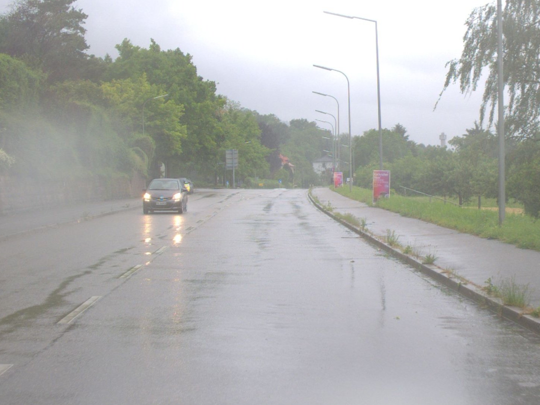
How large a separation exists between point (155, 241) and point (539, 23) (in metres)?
23.7

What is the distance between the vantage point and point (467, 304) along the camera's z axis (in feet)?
50.2

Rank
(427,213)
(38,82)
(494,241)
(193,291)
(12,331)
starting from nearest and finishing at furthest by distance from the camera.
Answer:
1. (12,331)
2. (193,291)
3. (494,241)
4. (427,213)
5. (38,82)

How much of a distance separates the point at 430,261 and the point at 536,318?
27.5 feet

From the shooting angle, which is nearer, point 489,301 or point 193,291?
point 489,301

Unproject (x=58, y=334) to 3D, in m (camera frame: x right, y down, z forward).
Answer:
(-2.01, 1.25, 12.24)

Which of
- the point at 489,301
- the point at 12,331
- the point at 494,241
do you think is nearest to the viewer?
the point at 12,331

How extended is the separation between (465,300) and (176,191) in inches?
1588

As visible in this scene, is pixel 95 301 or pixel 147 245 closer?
pixel 95 301

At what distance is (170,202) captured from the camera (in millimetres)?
55281

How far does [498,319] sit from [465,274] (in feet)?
10.4

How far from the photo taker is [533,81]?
4752 cm

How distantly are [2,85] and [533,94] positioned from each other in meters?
21.1

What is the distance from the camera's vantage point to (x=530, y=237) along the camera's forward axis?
81.6 ft

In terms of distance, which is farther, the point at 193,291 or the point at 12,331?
the point at 193,291

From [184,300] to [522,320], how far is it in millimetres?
4284

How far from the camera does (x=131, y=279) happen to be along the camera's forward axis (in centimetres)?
1853

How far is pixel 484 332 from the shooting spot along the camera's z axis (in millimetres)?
12492

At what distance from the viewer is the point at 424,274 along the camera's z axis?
1990cm

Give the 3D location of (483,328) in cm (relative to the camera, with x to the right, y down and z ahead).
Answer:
(213, 125, 1286)

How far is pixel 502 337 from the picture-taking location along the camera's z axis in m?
12.3

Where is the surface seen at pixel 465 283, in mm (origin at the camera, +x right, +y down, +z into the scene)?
(2633, 1084, 17331)

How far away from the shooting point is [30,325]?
1298cm
